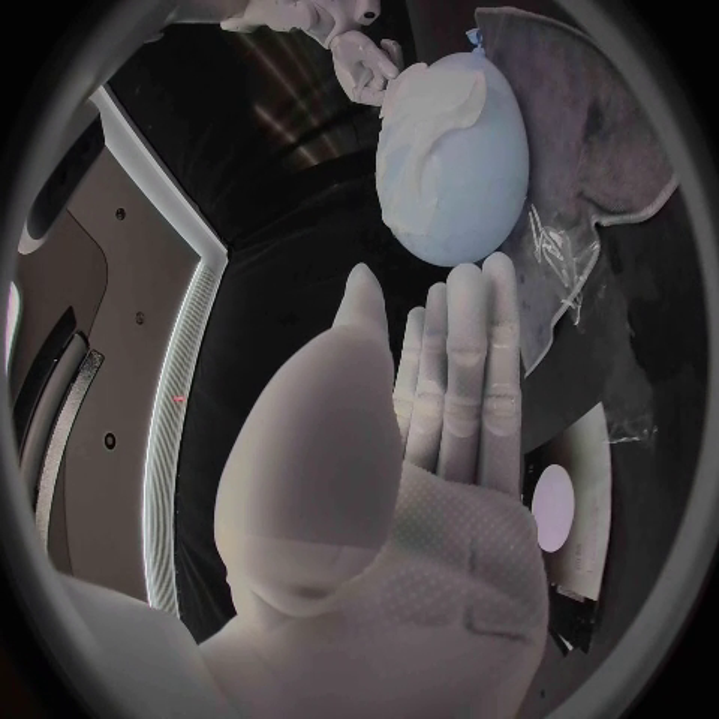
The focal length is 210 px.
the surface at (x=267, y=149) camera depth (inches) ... 35.2
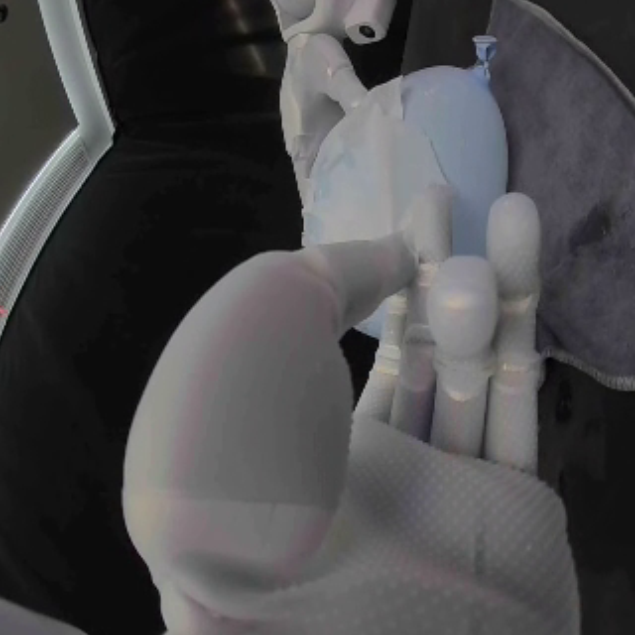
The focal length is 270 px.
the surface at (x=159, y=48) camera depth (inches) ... 36.3
